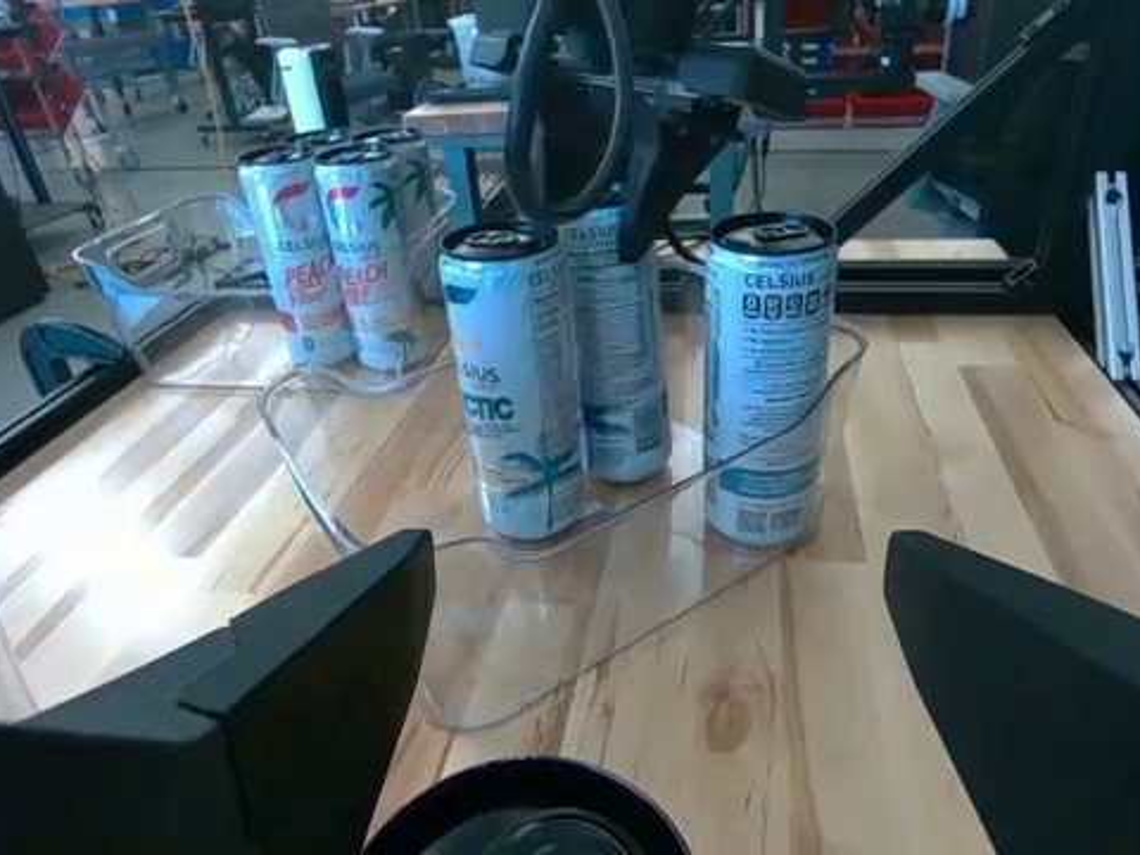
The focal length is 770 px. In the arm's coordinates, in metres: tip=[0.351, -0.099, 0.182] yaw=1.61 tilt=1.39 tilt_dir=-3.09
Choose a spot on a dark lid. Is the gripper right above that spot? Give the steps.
Dark lid: pixel (751, 233)
Spot straight below the gripper: below the picture
Error right in the picture ≈ 0.053 m
Error up in the picture ≈ 0.252 m
Picture right, in the arm's axes = (cos(yaw), sin(yaw)) = (cos(1.61), sin(1.61)) = (-0.039, 0.999)
Picture up, in the arm's axes = (-sin(yaw), cos(yaw)) = (-0.999, -0.039)
Move = error right × picture right + error up × picture up = 0.053 × (-0.039, 0.999) + 0.252 × (-0.999, -0.039) = (-0.254, 0.043) m
Target = tip + move = (0.351, -0.099) + (-0.254, 0.043) = (0.097, -0.056) m
Length of the move = √((-0.254)² + 0.043²) = 0.258 m
Lined up (within 0.02 m)? 0.258 ≥ 0.02, so no
